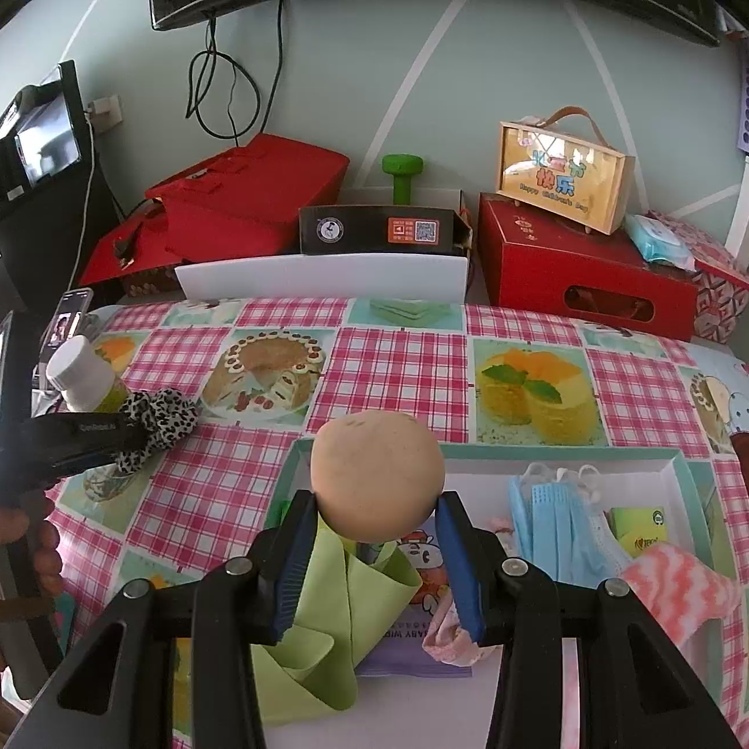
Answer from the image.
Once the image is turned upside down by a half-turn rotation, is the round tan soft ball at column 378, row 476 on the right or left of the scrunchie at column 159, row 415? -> left
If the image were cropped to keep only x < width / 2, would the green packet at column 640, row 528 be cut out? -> yes
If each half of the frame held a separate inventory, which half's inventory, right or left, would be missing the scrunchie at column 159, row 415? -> right
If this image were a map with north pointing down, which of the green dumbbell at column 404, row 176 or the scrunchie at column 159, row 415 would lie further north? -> the scrunchie
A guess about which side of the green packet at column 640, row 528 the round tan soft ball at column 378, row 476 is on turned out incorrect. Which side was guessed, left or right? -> right
